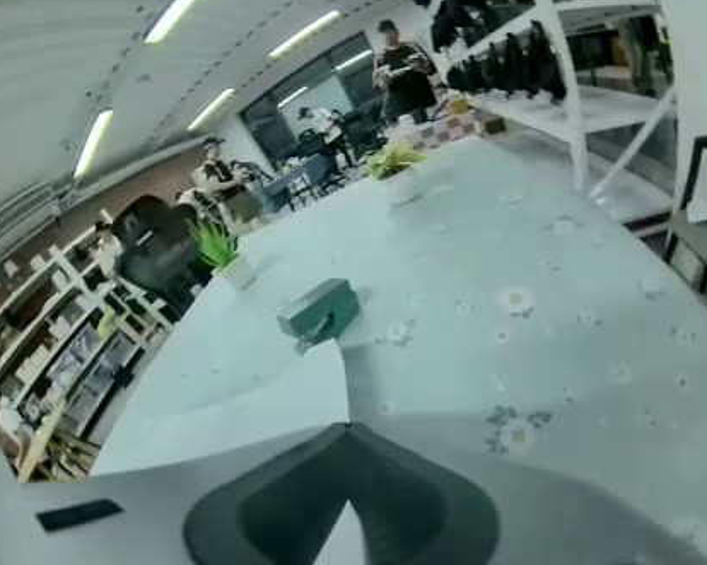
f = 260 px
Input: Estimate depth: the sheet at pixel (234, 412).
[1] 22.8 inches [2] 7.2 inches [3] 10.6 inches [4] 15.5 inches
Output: [2] 7.2 inches
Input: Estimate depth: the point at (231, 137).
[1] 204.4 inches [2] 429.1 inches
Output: [1] 204.4 inches
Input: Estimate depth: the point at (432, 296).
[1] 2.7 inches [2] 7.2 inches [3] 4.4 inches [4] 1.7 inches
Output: [2] 7.2 inches
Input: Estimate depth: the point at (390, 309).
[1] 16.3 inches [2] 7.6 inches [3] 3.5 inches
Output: [2] 7.6 inches
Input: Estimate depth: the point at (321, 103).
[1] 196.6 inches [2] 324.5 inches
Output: [1] 196.6 inches
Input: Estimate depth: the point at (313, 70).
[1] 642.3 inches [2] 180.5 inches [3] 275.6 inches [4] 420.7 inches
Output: [2] 180.5 inches
